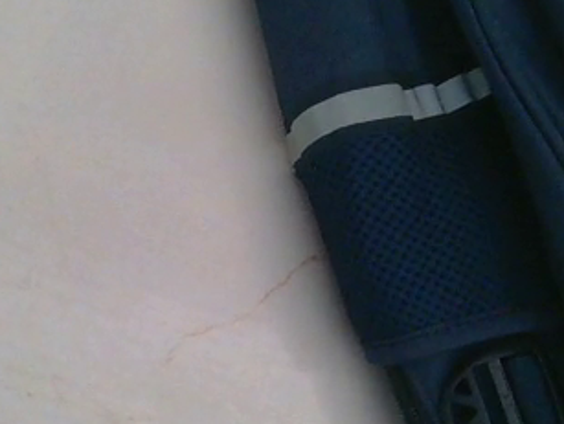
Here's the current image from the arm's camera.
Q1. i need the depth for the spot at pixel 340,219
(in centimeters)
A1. 22.8 cm

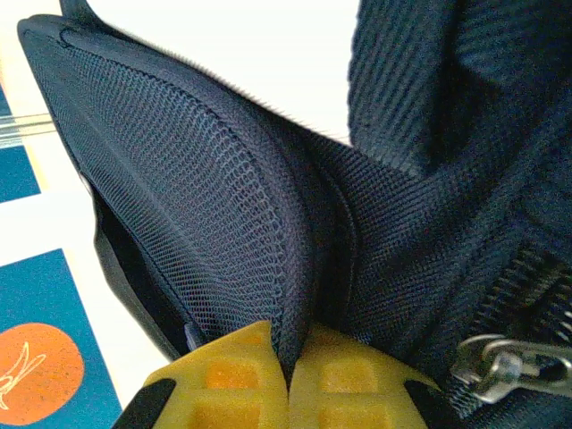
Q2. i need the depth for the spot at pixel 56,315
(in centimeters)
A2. 62.4 cm

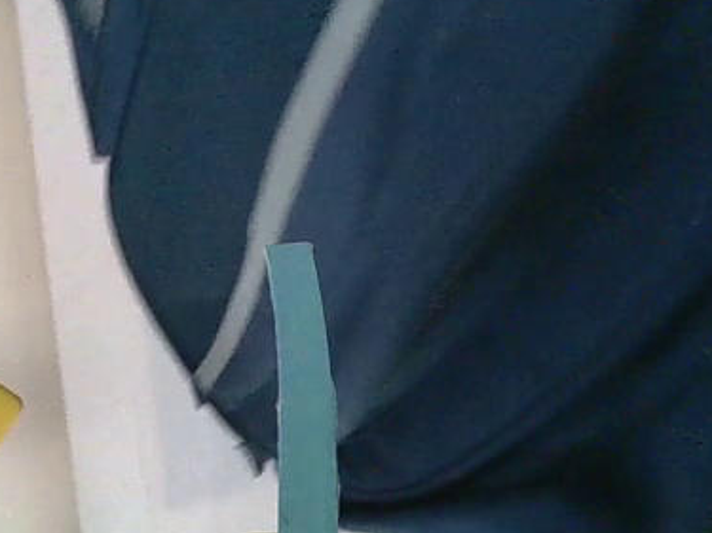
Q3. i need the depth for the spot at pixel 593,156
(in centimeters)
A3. 16.3 cm

